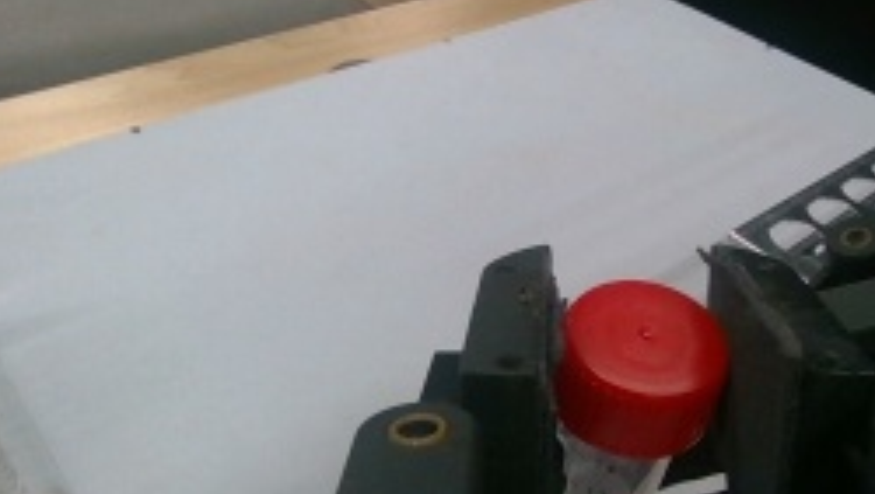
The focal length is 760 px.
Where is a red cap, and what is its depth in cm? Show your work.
Pixel: (642, 369)
Edge pixels: (566, 359), (722, 382)
Apparent size = sqrt((722 - 566)^2 + (382 - 359)^2) = 158 px
True size: about 2.0 cm
Distance = focal length * true size / apparent size = 760 * 2.0 / 158 = 9.6 cm
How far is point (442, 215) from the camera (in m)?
0.359
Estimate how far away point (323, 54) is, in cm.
50.3
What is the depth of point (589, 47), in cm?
51.4
